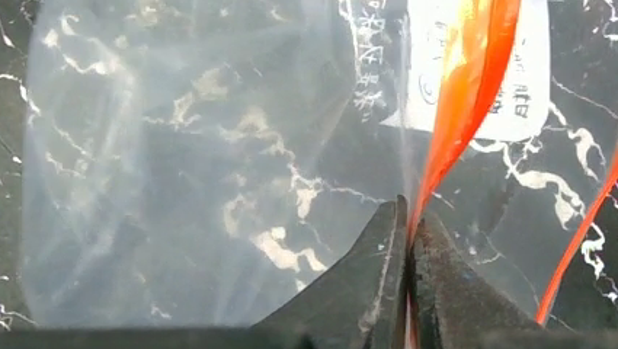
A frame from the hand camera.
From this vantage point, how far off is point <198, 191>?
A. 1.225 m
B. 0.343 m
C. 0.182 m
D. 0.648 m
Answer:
B
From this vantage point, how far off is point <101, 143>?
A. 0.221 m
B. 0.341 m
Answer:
B
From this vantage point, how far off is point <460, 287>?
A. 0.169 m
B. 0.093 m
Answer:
B
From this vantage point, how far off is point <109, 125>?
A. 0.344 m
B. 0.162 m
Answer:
A
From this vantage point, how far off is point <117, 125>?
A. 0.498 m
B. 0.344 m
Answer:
B
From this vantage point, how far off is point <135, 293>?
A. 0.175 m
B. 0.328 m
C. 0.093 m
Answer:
B
